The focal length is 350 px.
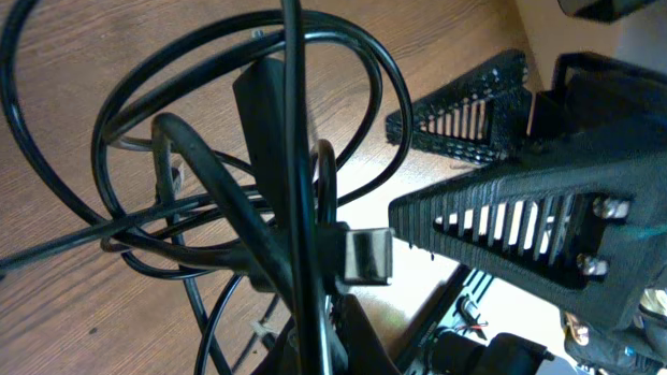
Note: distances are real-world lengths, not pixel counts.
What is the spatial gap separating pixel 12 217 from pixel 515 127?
35.3 centimetres

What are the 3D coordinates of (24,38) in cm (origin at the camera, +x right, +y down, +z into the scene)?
(-23.6, -11.4, 26.6)

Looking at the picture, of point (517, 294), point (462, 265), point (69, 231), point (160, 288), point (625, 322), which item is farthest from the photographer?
point (517, 294)

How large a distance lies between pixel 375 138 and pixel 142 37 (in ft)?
0.918

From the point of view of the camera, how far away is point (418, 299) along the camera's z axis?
50.2 cm

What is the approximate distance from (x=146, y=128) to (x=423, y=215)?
0.911 feet

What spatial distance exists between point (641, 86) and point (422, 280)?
0.431m

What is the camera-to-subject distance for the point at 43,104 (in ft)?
0.891

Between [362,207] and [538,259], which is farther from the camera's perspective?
[362,207]

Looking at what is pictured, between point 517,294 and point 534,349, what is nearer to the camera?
point 534,349

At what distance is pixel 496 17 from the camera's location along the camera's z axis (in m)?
0.627

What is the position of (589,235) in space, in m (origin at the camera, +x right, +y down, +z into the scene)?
(0.080, 0.015, 0.108)

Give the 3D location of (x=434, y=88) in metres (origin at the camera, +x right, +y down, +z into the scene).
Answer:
(0.153, -0.150, 0.528)

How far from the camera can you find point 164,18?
32.1 centimetres

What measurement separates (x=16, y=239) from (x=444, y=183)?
1.030 ft

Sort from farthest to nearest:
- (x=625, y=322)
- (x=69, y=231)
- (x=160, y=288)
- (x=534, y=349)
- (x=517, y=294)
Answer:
(x=517, y=294), (x=534, y=349), (x=160, y=288), (x=69, y=231), (x=625, y=322)

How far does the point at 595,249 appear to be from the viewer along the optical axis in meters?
0.108

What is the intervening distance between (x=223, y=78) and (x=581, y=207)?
32.8cm

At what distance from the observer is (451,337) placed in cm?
46.0

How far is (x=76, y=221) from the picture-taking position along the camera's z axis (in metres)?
0.282

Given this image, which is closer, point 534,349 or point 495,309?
point 534,349

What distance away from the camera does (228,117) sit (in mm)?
352

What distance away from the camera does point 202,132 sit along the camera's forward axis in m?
0.339
